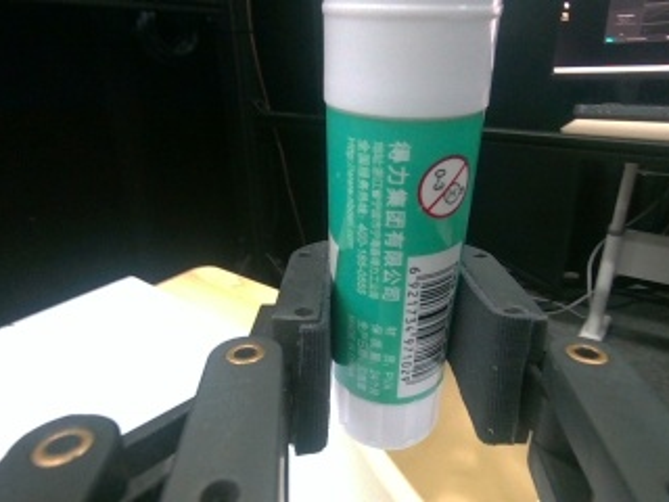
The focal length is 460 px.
The depth at the glue stick at [408, 233] is 7.6 cm.
The depth at the spot at [460, 97] is 6.6 cm.
The depth at the spot at [172, 394] is 34.1 cm.
The depth at the spot at [191, 149] is 131.1 cm.
The depth at the spot at [5, 252] is 96.6 cm.
The depth at the spot at [667, 101] is 133.7 cm.
